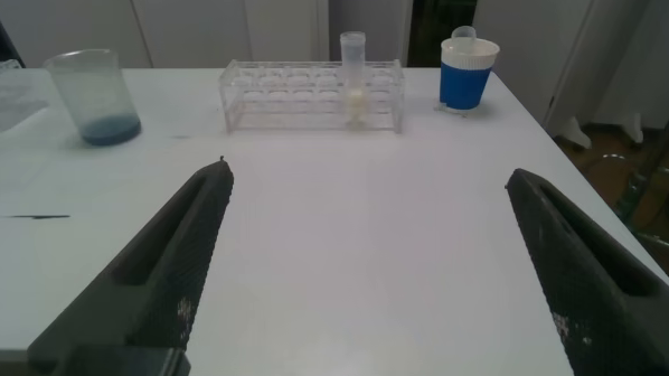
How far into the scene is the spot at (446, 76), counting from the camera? Measured from the camera, the spot at (446, 76) is 0.514 metres away.
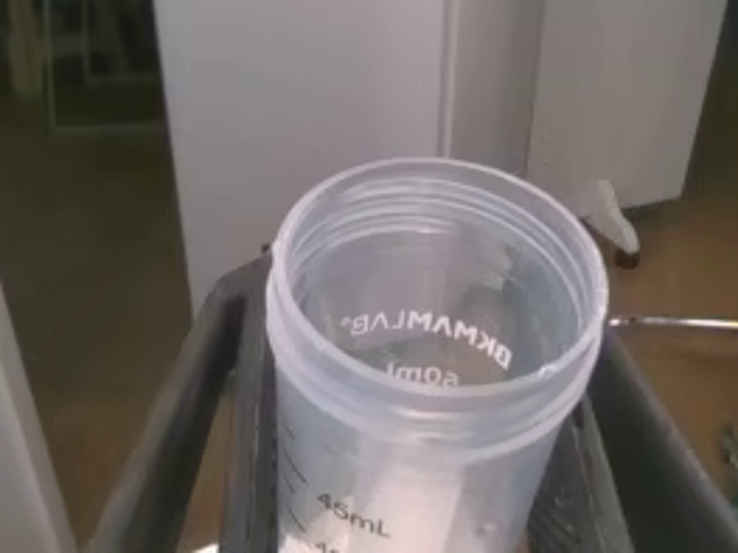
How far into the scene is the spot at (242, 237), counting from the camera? Measured from the camera, the spot at (242, 237) is 1.361 metres away.
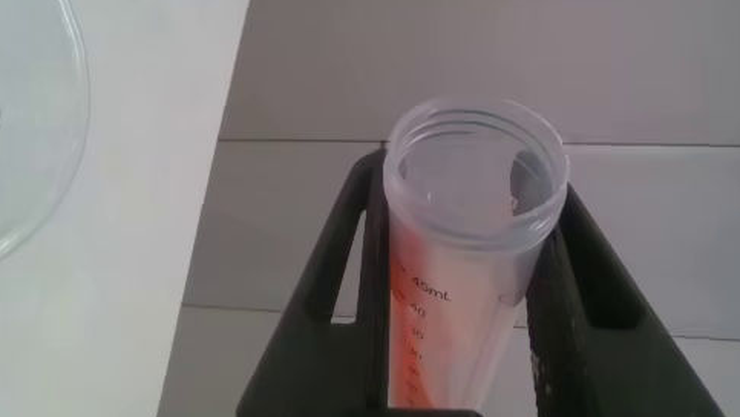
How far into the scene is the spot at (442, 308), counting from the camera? Measured from the camera, the spot at (442, 308) is 0.107 metres away.
